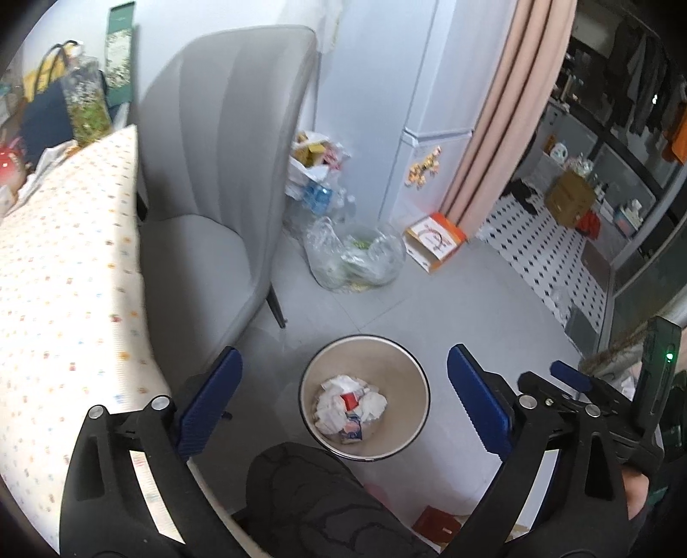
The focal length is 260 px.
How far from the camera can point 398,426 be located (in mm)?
501

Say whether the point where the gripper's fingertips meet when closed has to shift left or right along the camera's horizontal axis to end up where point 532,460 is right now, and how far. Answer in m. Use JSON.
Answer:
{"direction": "right", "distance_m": 0.048}

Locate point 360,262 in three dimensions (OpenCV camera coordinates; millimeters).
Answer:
(61, -43, 914)

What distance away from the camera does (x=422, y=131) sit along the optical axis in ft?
2.323

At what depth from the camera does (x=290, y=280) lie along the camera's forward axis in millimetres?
1046

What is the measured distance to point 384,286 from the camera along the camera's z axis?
3.571ft

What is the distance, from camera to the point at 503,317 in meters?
1.078

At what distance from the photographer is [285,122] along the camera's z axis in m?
0.311

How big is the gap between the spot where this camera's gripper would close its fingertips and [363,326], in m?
0.861

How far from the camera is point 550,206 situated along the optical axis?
1.820m

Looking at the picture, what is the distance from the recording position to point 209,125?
44.6cm

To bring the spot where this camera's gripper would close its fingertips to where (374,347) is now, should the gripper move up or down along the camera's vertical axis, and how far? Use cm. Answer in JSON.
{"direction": "down", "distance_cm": 11.4}

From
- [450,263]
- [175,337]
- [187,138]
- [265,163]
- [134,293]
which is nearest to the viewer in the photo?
[134,293]

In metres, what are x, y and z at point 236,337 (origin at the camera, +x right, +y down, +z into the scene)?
(-0.206, 0.120, 0.470)

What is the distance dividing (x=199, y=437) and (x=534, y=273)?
1725 mm

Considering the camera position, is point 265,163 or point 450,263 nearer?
point 265,163

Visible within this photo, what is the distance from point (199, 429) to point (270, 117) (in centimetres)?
37.9

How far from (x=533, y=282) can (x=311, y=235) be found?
1275 millimetres

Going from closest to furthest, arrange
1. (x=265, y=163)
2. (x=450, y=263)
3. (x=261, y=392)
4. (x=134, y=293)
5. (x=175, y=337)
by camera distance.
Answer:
1. (x=134, y=293)
2. (x=265, y=163)
3. (x=175, y=337)
4. (x=261, y=392)
5. (x=450, y=263)

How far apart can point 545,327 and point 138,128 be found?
5.944ft

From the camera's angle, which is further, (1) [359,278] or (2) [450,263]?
(2) [450,263]

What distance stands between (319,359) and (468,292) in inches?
35.89

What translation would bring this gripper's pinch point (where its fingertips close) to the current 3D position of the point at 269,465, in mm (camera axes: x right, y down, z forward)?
(-104, 235, 162)

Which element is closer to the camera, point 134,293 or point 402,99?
point 134,293

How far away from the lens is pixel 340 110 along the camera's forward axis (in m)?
0.890

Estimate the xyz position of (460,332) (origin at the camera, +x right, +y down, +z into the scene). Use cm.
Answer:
(49.2, 23.9, 101.0)

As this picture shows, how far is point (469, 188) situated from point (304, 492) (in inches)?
49.48
